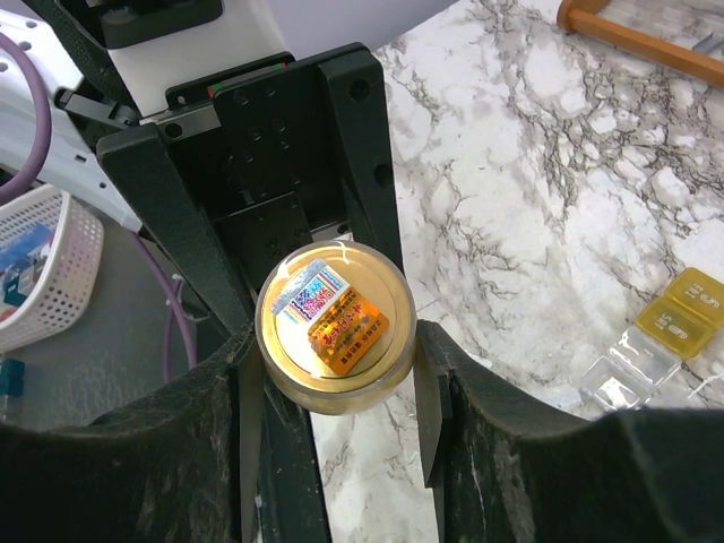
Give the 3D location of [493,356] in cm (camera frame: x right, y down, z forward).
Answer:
(10.7, 6.9, 36.8)

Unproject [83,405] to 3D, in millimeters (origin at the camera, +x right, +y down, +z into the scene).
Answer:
(-355, 166, 556)

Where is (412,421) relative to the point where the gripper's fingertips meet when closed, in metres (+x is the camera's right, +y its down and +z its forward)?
(0.047, 0.106, 0.226)

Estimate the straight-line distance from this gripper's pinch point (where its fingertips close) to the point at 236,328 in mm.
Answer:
43

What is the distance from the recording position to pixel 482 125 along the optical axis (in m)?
0.477

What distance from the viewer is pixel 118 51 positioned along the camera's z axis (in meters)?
0.147

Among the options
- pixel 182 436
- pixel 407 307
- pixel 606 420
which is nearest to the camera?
pixel 606 420

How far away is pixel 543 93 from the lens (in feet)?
1.510

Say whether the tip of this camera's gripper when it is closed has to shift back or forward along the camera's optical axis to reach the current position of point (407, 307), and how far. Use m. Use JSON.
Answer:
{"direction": "back", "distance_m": 0.039}

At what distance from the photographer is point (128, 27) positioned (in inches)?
5.50

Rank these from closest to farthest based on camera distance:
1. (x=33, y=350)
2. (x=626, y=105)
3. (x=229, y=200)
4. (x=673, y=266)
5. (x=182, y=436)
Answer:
(x=182, y=436) → (x=229, y=200) → (x=673, y=266) → (x=626, y=105) → (x=33, y=350)

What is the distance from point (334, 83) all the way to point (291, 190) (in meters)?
0.053

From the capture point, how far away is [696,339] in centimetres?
29.2

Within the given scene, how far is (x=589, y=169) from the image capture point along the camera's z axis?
15.83 inches

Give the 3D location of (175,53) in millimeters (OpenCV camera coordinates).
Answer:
(-65, -76, 153)

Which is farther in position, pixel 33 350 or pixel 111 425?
pixel 33 350

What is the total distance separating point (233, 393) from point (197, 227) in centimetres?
8.7

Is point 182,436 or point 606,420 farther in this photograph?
point 182,436

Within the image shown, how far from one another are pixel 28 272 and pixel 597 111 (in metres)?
0.777

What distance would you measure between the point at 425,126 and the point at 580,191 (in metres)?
0.194

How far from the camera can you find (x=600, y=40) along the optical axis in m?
0.458

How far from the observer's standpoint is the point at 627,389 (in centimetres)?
31.3

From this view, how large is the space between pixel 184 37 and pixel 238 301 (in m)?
0.093

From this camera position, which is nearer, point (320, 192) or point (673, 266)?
point (320, 192)

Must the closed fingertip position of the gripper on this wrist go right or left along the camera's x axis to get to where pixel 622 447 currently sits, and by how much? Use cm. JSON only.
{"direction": "right", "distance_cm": 2.7}

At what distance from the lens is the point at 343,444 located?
0.392 metres

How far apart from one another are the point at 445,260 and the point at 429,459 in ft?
1.095
